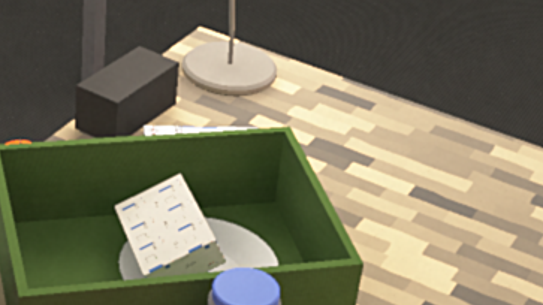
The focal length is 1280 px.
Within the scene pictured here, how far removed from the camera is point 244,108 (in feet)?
6.54

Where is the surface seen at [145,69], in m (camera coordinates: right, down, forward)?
(-0.186, -0.123, 1.909)

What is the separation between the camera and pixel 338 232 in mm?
1545

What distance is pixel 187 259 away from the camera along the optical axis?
4.957ft

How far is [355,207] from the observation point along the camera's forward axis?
5.915 feet

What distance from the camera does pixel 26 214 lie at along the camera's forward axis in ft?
5.51

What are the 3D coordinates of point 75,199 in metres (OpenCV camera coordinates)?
(-0.258, 0.062, 1.689)

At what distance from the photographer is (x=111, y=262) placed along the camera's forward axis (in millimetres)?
1636

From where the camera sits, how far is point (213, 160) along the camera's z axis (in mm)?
1717

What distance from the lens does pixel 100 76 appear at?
1.88m

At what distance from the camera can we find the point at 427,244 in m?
1.75

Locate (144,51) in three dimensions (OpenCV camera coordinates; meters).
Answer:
(-0.193, -0.152, 1.954)
